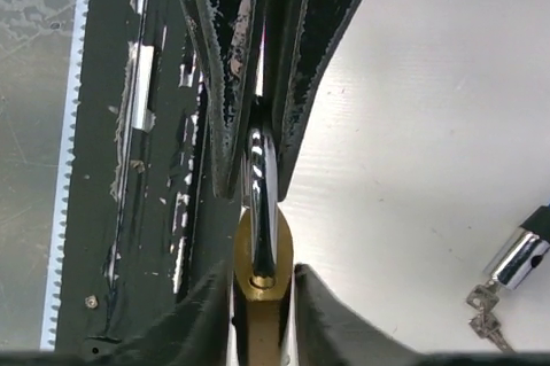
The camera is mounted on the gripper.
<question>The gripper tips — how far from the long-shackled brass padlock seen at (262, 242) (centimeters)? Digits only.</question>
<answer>4.1</answer>
